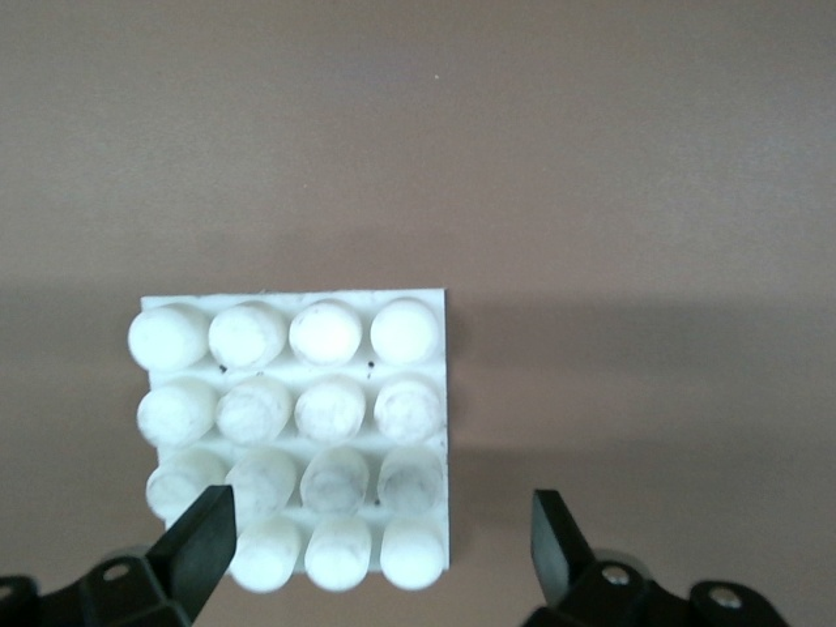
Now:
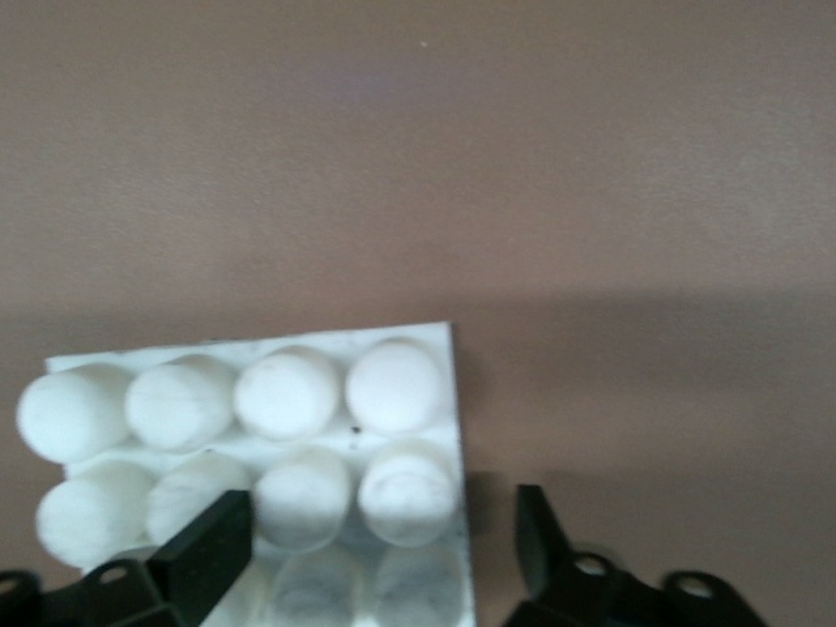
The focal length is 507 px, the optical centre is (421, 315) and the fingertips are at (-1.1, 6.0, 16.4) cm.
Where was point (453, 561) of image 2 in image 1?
[438, 460]
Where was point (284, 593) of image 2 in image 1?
[315, 475]
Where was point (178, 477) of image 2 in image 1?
[244, 388]
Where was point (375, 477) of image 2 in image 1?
[386, 394]
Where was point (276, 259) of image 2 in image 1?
[317, 230]
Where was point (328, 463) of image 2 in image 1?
[351, 385]
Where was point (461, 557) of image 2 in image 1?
[443, 459]
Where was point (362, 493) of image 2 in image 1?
[377, 406]
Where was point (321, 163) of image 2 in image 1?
[354, 159]
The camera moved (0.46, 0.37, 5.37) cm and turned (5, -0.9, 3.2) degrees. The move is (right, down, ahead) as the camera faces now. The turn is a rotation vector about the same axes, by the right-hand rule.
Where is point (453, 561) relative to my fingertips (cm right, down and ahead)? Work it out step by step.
Match in image 1: (438, 460)
Lens distortion: small
Corrected for the turn = (438, 460) rotated by (-5, 0.9, -3.2) degrees = (456, 508)
Shift in y = 508 - 561 = -53 px
Pixels from centre = 508 - 315 = 193 px
Depth = (focal length * move down - pixels from centre * move ahead) / shift = (507 * 0.37 - 193 * 5.37) / (-53) = (187.59 - 1036.41) / (-53) = -848.82 / (-53) = 16.0 cm
Right of the camera = (x - centre x) * depth / focal length = (453 - 421) * 16.0 / 507 = 1.0 cm
Down from the camera = (y - centre y) * depth / focal length = (561 - 315) * 16.0 / 507 = 7.8 cm
Offset = (right, down, depth) - fingertips = (1.0, 7.8, 16.0) - (-1.1, 6.0, 16.4) = (2.1, 1.8, -0.4) cm
If I closed now, would that point be between the fingertips? no
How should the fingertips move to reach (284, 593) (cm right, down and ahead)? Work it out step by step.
Match in image 1: (315, 475)
Lens distortion: small
Corrected for the turn = (315, 475) rotated by (-5, 0.9, -3.2) degrees = (331, 530)
Shift in y = 530 - 593 = -63 px
Pixels from centre = 530 - 315 = 215 px
Depth = (focal length * move down - pixels from centre * move ahead) / shift = (507 * 0.37 - 215 * 5.37) / (-63) = (187.59 - 1154.55) / (-63) = -966.96 / (-63) = 15.3 cm
Right of the camera = (x - centre x) * depth / focal length = (284 - 421) * 15.3 / 507 = -4.1 cm
Down from the camera = (y - centre y) * depth / focal length = (593 - 315) * 15.3 / 507 = 8.4 cm
Offset = (right, down, depth) - fingertips = (-4.1, 8.4, 15.3) - (-1.1, 6.0, 16.4) = (-3.0, 2.4, -1.1) cm
If I closed now, would that point be between the fingertips? no
